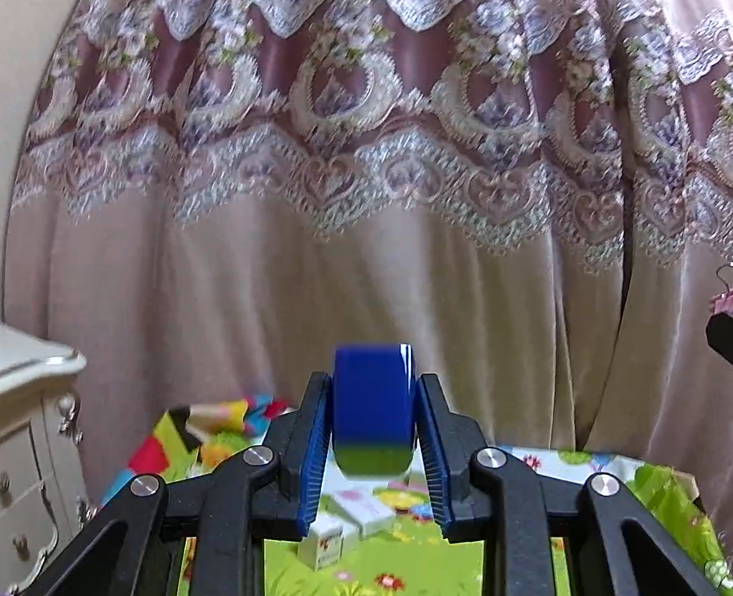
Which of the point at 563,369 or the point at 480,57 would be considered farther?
the point at 563,369

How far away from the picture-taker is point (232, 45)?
593mm

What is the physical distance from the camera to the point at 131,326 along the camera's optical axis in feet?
2.203

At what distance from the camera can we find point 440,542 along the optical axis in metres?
0.484

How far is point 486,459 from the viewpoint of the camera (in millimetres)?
79

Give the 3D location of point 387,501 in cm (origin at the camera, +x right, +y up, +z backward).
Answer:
(3.4, -35.2, -59.8)

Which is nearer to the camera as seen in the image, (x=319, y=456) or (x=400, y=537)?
(x=319, y=456)

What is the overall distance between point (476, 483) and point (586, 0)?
84.8cm

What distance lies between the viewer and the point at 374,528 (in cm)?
49.1

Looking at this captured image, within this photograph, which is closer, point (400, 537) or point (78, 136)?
point (400, 537)

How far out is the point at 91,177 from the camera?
573mm

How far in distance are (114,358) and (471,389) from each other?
28.23 inches

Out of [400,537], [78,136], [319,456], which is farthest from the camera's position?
[78,136]

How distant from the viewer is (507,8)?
0.530 m

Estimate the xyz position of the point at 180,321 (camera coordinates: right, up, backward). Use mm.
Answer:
(-345, -46, -654)

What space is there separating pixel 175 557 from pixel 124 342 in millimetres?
752

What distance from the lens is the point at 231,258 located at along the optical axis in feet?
2.259

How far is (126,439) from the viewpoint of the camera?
2.205 feet

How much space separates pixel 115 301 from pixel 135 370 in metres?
0.148

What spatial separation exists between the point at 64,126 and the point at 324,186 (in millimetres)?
644

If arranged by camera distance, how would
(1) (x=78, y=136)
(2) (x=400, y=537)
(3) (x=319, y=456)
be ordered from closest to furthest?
(3) (x=319, y=456) → (2) (x=400, y=537) → (1) (x=78, y=136)

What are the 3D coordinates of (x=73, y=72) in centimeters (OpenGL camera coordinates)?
(-70.3, 52.5, -58.9)

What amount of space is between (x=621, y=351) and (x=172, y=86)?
1062mm
